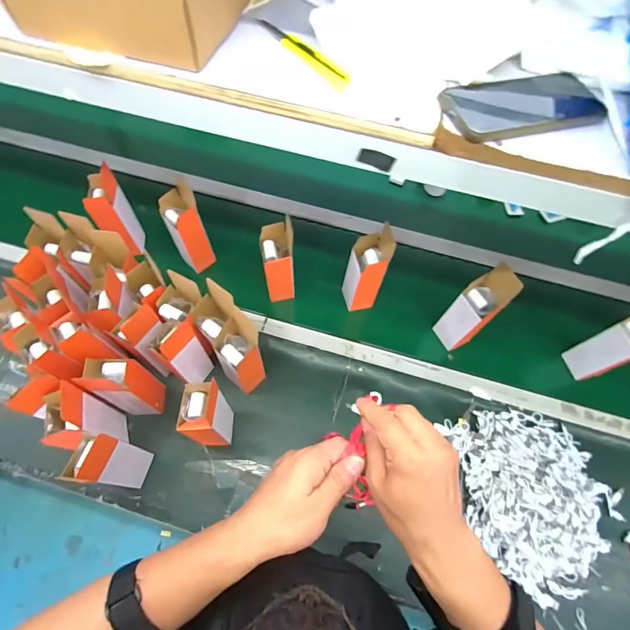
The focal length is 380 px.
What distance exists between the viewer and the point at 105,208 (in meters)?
0.788

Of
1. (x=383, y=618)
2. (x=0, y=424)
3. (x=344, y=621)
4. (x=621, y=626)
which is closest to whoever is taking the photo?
(x=344, y=621)

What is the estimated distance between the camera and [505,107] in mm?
377

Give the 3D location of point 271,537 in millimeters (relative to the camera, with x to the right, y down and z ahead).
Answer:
(-37, 187, 316)

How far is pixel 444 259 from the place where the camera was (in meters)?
0.945

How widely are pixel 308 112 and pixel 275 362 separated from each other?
0.542 metres

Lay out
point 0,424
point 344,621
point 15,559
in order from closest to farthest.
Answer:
point 344,621, point 0,424, point 15,559

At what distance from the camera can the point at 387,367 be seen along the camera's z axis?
82.8 cm

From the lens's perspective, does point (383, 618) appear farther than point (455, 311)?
No

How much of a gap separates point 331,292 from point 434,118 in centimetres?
66.4

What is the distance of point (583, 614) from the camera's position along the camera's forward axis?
632 mm

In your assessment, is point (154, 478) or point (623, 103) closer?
point (623, 103)

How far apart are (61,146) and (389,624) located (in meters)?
1.463

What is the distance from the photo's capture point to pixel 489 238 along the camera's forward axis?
1.115 m

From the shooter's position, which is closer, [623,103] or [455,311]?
[623,103]

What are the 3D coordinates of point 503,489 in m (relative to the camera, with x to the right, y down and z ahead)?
(0.343, 0.316, 0.687)

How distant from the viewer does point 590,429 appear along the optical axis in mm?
795

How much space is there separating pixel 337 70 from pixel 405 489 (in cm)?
40.8

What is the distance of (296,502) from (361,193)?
39.03 inches

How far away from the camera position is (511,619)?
309 millimetres

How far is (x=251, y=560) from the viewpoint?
1.021ft

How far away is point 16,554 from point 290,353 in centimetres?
132.7

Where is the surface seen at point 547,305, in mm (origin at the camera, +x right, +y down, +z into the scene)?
(562, -24, 915)
